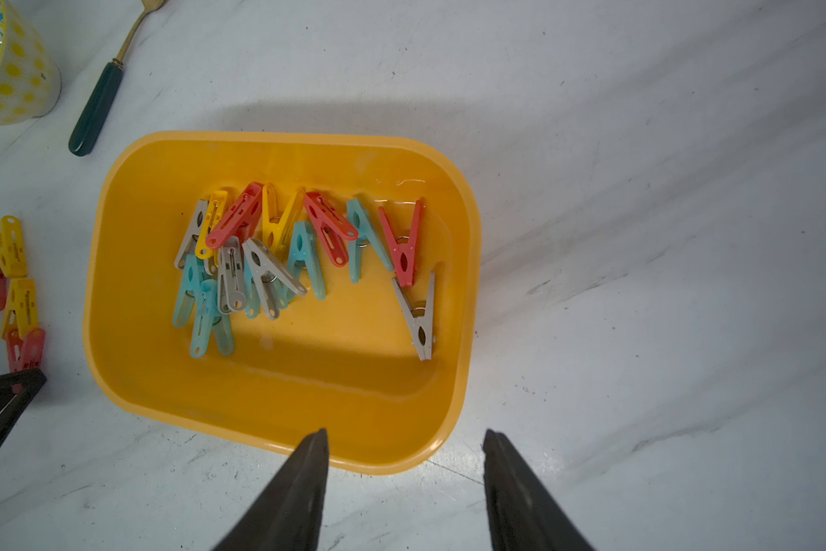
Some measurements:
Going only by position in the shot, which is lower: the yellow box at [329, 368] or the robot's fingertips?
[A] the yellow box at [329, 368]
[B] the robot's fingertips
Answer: B
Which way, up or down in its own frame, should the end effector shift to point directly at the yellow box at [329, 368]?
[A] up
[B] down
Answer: B
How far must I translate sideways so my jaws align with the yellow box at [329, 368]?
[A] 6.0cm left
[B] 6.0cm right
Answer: A
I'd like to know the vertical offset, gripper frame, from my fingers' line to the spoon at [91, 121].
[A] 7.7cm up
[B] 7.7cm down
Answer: A
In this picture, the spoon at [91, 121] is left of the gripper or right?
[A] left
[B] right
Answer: A
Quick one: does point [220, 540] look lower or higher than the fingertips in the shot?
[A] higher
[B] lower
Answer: B
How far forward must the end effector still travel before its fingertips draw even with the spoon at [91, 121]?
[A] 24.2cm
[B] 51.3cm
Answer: A
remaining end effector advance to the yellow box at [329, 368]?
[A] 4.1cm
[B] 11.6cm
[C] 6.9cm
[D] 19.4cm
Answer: B
